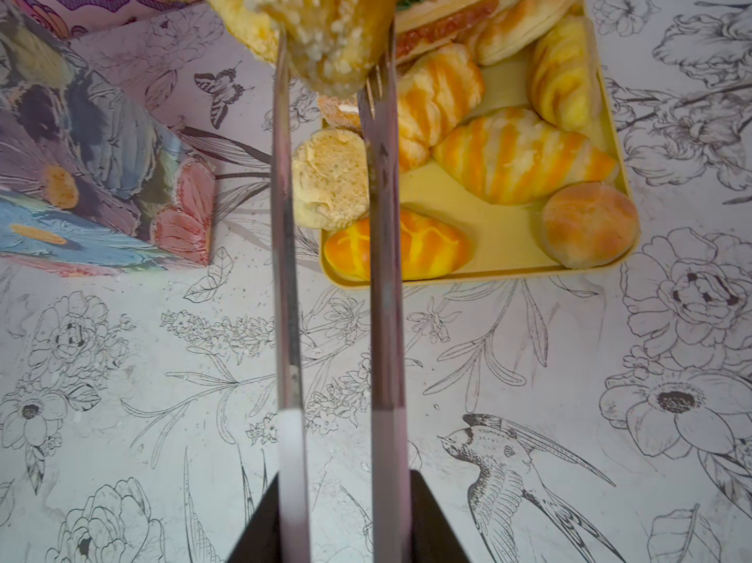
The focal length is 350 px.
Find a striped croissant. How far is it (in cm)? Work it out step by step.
Pixel: (524, 155)
Edge pixels: (509, 107), (536, 199)
Size in pixels = sqrt((536 - 509)^2 + (199 - 107)^2) = 96 px
True size: about 7.6 cm
Depth = focal length * true size / size in pixels = 350 * 7.6 / 96 = 27.7 cm
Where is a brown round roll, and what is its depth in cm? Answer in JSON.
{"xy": [588, 224], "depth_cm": 26.3}
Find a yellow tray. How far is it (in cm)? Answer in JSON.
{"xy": [481, 275], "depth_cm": 30.2}
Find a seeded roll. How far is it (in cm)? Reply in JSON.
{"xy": [329, 179], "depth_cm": 30.5}
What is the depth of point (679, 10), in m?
0.330
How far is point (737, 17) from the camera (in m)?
0.315
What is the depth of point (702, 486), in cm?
24.1
